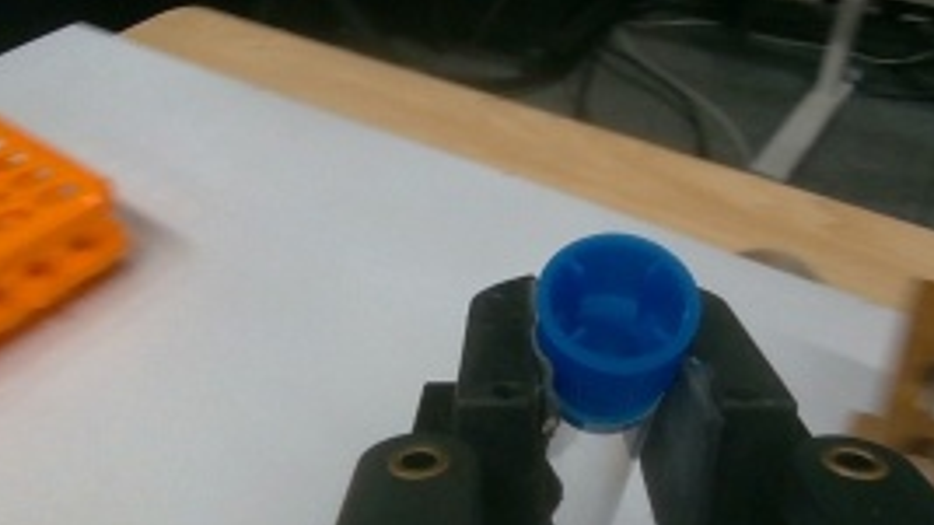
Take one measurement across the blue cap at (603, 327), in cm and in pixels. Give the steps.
Actual size ≈ 1.7 cm
Edge pixels: (536, 294), (680, 366)
Apparent size = sqrt((680 - 536)^2 + (366 - 294)^2) = 161 px
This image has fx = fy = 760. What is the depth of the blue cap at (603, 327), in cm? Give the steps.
Depth = focal length * actual size / apparent size = 760 * 1.7 / 161 = 8.0 cm
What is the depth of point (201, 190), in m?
0.427
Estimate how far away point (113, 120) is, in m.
0.481
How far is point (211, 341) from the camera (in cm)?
34.5
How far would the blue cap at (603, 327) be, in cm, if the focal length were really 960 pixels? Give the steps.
Depth = focal length * actual size / apparent size = 960 * 1.7 / 161 = 10.1 cm
